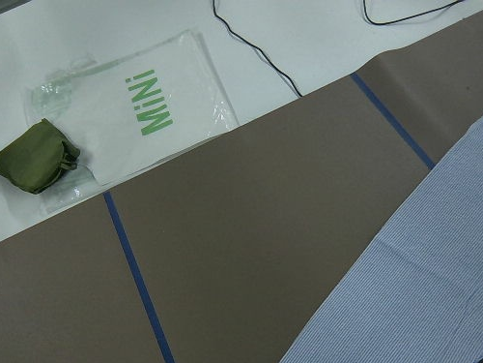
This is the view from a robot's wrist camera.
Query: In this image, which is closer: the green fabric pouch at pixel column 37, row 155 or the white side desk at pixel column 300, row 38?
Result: In the comparison between the green fabric pouch at pixel column 37, row 155 and the white side desk at pixel column 300, row 38, the closer to the camera is the green fabric pouch.
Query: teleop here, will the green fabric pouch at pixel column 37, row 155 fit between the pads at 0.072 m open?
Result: No
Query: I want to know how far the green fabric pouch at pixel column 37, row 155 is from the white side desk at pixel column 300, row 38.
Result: The direct distance between the green fabric pouch at pixel column 37, row 155 and the white side desk at pixel column 300, row 38 works out to 527 mm.
